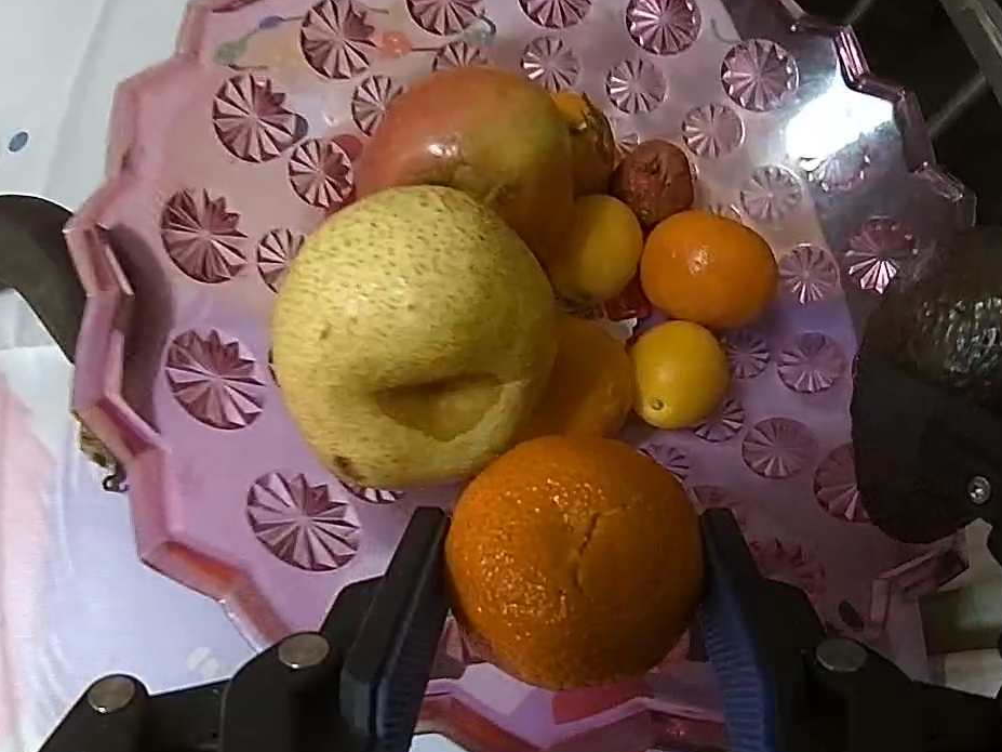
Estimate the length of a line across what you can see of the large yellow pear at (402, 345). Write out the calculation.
Physical size ≈ 6.3 cm
Edges: (296, 425), (528, 251)
Size in the image = sqrt((528 - 296)^2 + (425 - 251)^2) = 290 px
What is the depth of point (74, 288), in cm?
16.7
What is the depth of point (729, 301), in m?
0.200
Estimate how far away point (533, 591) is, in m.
0.090
